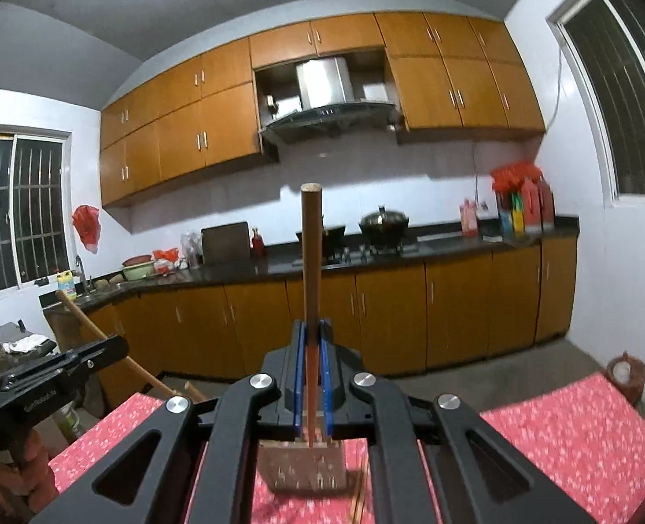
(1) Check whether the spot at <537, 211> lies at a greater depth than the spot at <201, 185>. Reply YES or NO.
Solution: NO
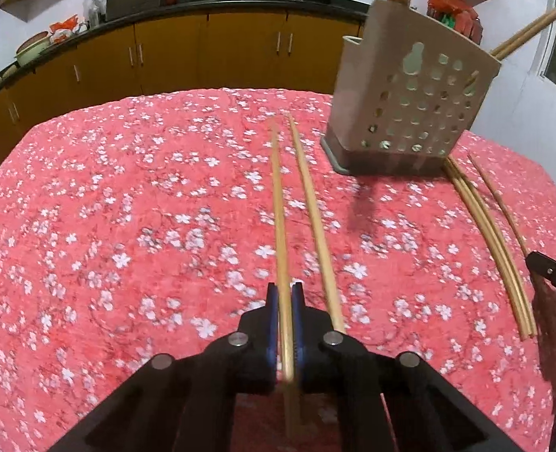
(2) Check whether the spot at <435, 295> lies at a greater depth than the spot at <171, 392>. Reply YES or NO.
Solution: YES
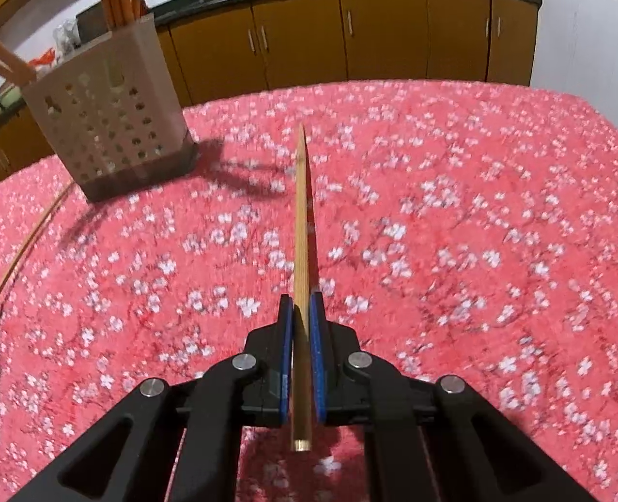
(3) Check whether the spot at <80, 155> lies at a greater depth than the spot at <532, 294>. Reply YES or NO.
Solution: YES
